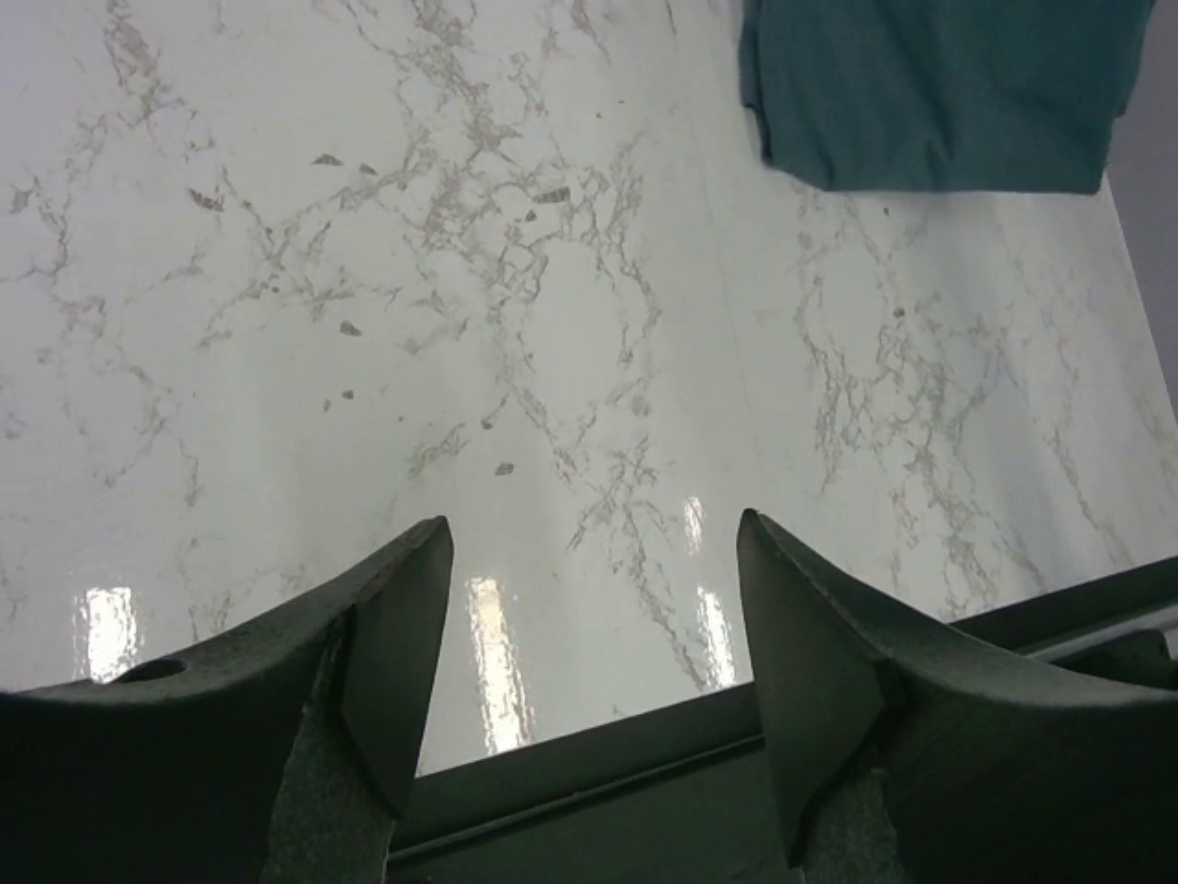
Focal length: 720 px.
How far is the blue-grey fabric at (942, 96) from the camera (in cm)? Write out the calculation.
True size ≈ 24.4 cm
Edge pixels: (742, 96), (1129, 96)
Size in pixels = 1129 − 742 = 387 px
Distance from the camera = focal length × true size / size in pixels = 720 × 24.4 / 387 = 45.4 cm
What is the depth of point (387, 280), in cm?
37.1
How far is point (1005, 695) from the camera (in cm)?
6.0
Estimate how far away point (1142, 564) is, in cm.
61.8
